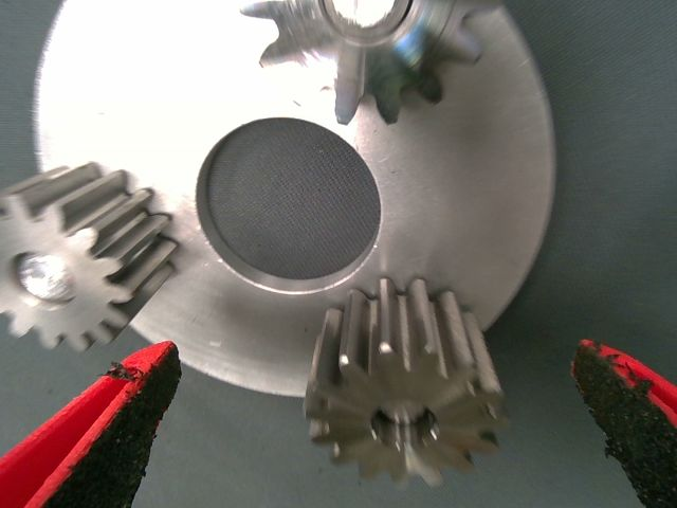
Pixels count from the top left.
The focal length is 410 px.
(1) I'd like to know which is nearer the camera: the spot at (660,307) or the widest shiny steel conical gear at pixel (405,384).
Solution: The widest shiny steel conical gear at pixel (405,384) is closest.
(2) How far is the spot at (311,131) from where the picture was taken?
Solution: The depth is 4.2 inches.
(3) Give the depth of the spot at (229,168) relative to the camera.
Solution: 4.4 inches.
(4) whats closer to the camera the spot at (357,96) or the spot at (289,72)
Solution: The spot at (357,96) is closest.
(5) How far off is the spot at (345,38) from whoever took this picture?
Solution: The spot at (345,38) sits about 2.8 inches away.
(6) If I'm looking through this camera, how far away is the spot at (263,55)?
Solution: It's about 3.3 inches away.
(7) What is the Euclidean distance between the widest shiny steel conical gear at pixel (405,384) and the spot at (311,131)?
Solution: approx 2.7 inches
